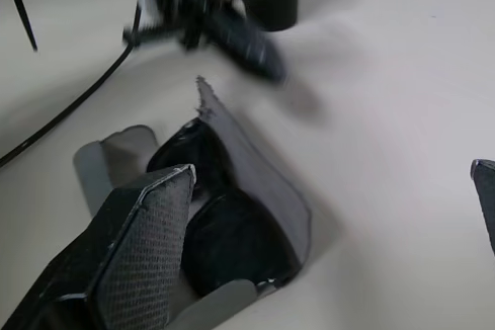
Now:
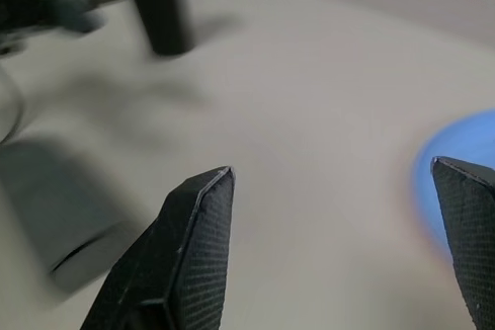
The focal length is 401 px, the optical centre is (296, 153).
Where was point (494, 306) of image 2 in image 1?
on the gripper
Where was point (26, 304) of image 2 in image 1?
out of view
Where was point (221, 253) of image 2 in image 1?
on the gripper
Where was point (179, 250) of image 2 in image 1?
on the gripper
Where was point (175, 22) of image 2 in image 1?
out of view
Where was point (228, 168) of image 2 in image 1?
on the gripper
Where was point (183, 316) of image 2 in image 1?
on the gripper
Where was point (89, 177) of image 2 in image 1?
hidden
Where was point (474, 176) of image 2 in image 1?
on the gripper
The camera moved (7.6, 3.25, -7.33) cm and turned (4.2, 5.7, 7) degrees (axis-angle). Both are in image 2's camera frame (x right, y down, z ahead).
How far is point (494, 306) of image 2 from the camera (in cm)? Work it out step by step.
Same point in image 1: it moves with the camera, so can't triangulate
Depth by eye ≈ 7.2 cm
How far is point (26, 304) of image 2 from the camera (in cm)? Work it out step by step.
Same point in image 1: out of view, so can't triangulate
Depth by eye ≈ 23.6 cm
